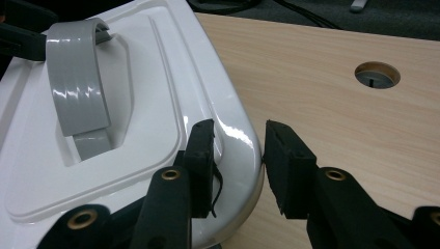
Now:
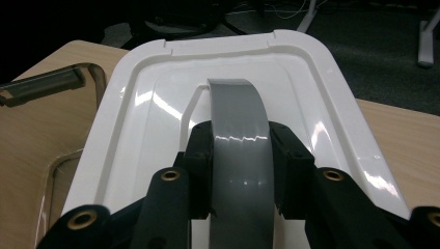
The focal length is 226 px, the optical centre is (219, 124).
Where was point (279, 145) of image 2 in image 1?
on the gripper
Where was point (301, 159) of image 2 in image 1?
on the gripper
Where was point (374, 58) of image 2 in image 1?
out of view
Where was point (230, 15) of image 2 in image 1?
out of view
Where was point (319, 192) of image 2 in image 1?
on the gripper
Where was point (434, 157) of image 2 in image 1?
out of view
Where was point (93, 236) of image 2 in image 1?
on the gripper
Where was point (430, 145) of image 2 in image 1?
out of view
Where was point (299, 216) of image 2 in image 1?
on the gripper
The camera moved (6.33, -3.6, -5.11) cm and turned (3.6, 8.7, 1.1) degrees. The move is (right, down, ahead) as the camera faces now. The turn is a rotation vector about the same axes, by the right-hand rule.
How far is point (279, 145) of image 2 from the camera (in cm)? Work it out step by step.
In image 1: it moves with the camera, so can't triangulate
Estimated depth ≈ 7.6 cm
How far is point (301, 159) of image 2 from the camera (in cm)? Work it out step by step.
In image 1: it moves with the camera, so can't triangulate
Estimated depth ≈ 6.8 cm
